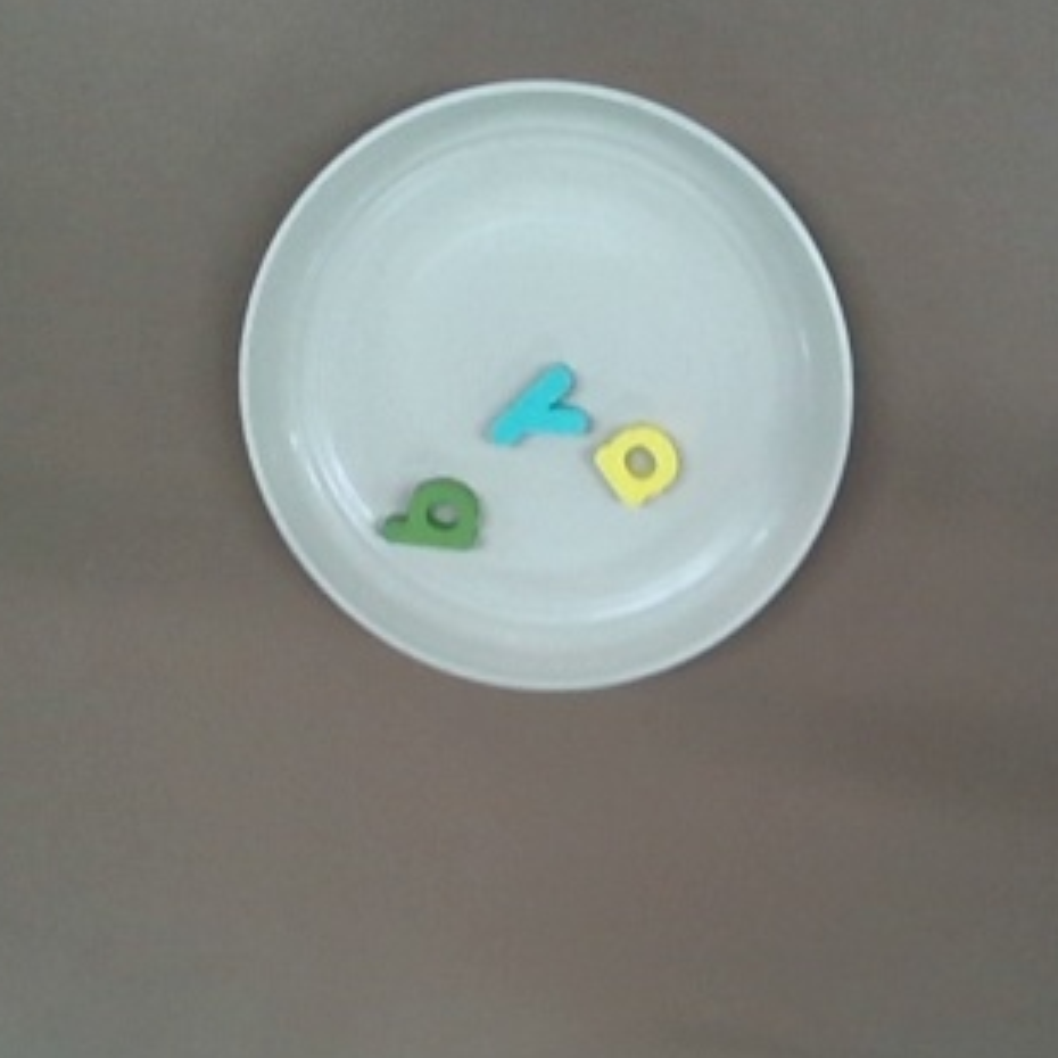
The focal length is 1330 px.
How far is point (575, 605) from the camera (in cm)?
47.3
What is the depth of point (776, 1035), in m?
0.55
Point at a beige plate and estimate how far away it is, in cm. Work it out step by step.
Pixel: (708, 226)
Endpoints: (240, 387), (854, 387)
Size in the image = 854 - 240 = 614 px
Physical size ≈ 19.9 cm
Depth = focal length × physical size / size in the image = 1330 × 19.9 / 614 = 43.1 cm
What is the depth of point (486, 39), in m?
0.41
